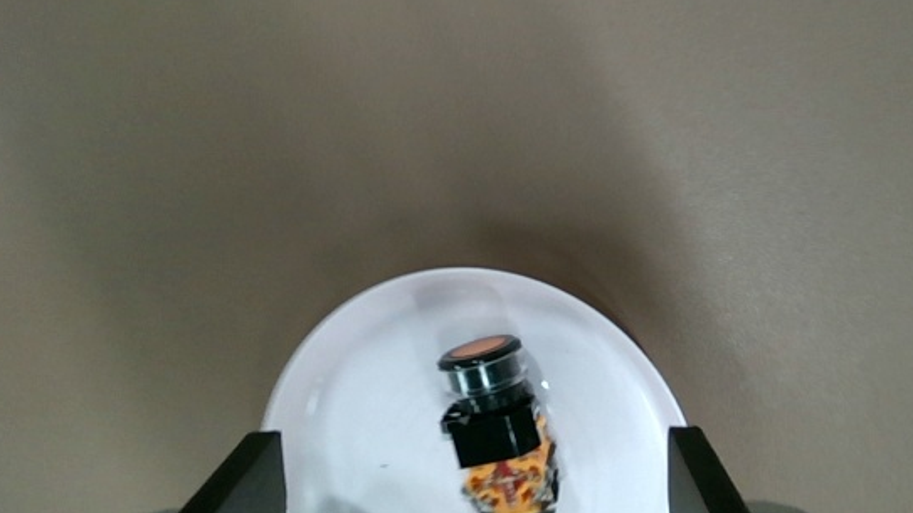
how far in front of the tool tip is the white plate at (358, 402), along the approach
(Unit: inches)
4.6 in
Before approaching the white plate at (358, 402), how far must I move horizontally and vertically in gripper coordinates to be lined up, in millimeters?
left by 58 mm, then down by 41 mm
